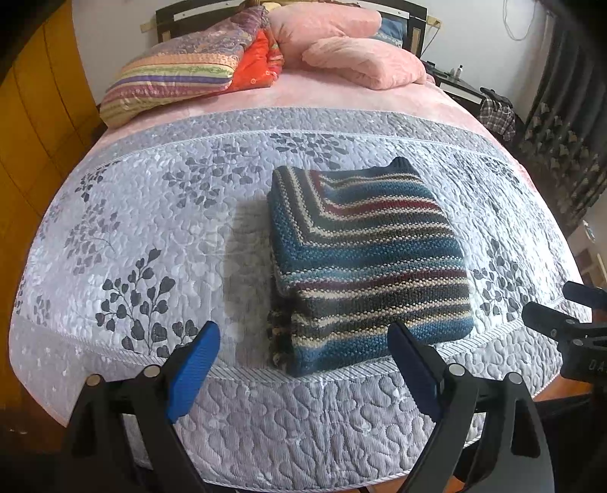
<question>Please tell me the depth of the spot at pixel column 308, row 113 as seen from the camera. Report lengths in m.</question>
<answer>0.532 m.</answer>
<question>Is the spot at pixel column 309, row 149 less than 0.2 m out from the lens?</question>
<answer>No.</answer>
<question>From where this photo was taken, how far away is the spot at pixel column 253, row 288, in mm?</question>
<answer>289 mm.</answer>
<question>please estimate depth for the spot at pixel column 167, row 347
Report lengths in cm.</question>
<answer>24.4 cm.</answer>
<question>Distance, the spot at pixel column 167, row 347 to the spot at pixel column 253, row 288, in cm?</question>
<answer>14.0 cm.</answer>
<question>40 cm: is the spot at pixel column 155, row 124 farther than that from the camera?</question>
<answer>Yes.</answer>
